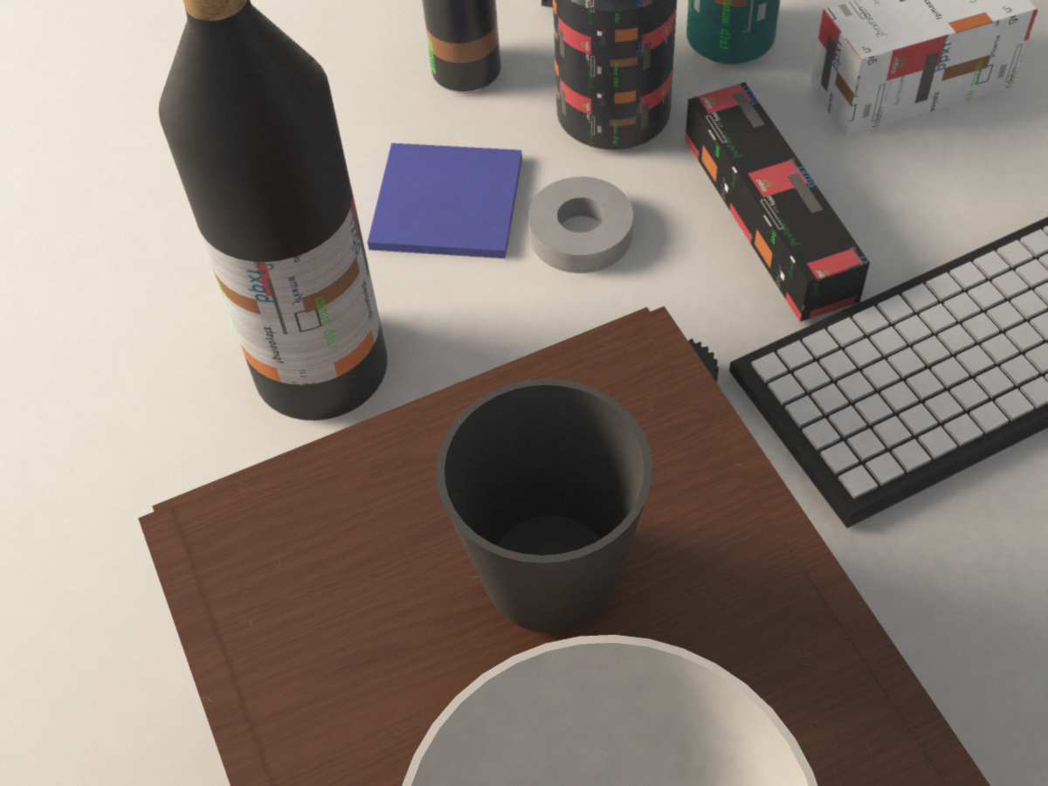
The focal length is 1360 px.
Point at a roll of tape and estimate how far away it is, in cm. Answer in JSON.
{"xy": [581, 244], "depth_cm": 91.3}
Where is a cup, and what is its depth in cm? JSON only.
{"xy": [546, 497], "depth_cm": 56.9}
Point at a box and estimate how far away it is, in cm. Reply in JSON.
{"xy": [775, 202], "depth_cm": 89.7}
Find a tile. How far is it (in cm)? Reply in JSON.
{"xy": [446, 201], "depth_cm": 95.5}
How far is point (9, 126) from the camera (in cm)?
103.1
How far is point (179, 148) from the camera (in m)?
0.682
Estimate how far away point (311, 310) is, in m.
0.777
